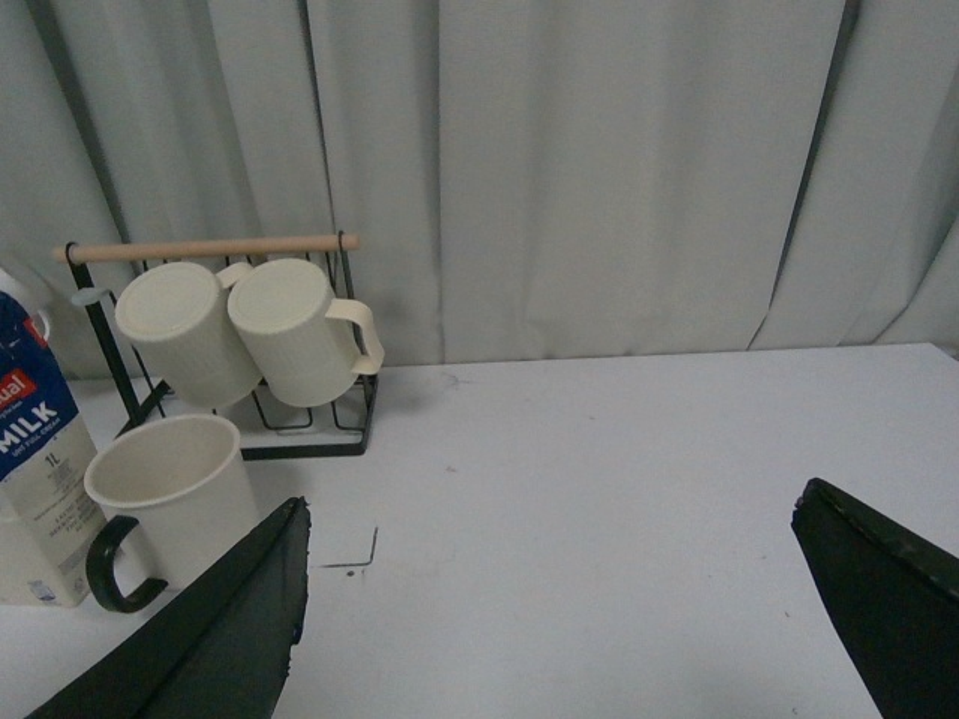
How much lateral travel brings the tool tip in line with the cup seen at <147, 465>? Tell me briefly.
243 millimeters to the left, approximately.
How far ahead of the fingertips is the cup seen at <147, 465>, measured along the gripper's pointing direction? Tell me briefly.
Around 250 millimeters forward.
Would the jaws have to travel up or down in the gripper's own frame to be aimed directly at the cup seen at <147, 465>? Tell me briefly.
Move the gripper down.
